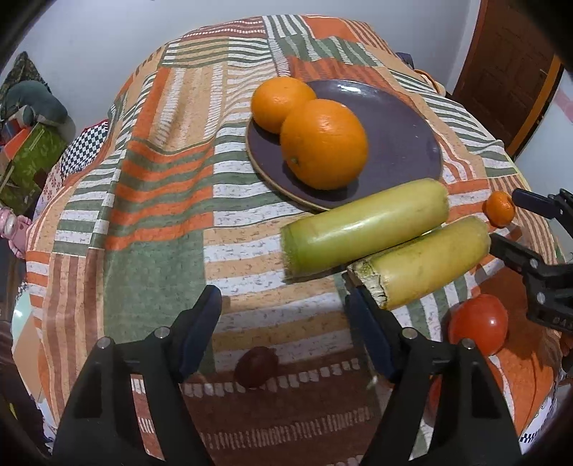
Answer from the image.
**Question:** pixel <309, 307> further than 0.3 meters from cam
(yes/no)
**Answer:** No

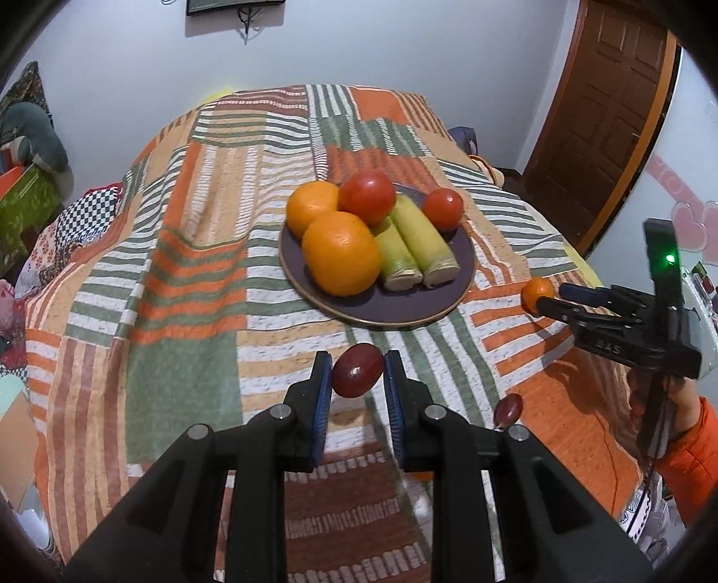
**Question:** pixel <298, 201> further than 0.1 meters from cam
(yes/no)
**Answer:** Yes

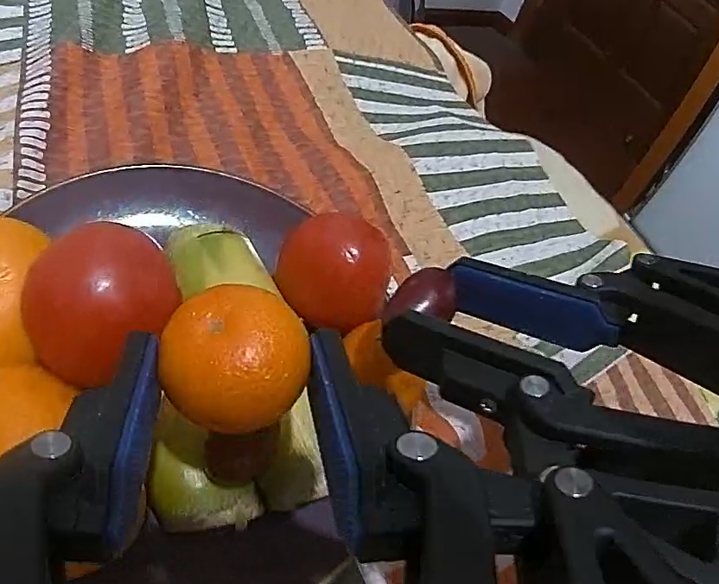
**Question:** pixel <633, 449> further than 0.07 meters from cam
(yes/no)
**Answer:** Yes

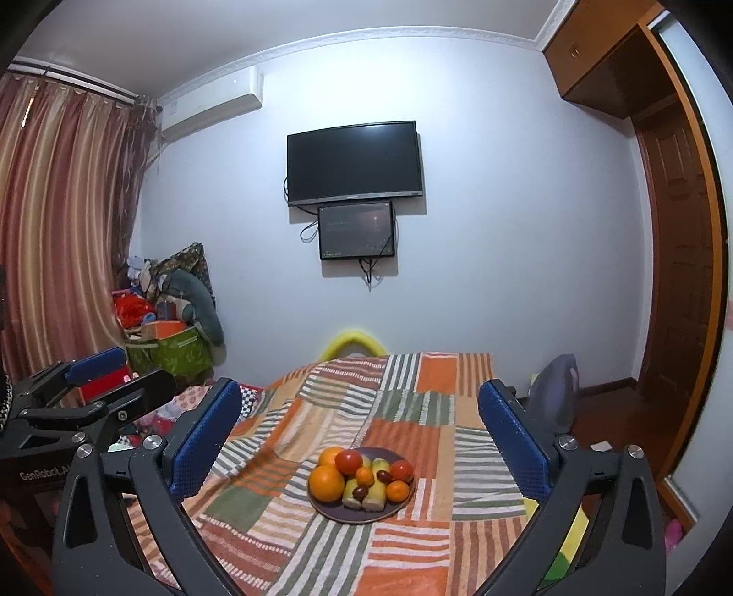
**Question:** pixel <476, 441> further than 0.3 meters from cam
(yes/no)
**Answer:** Yes

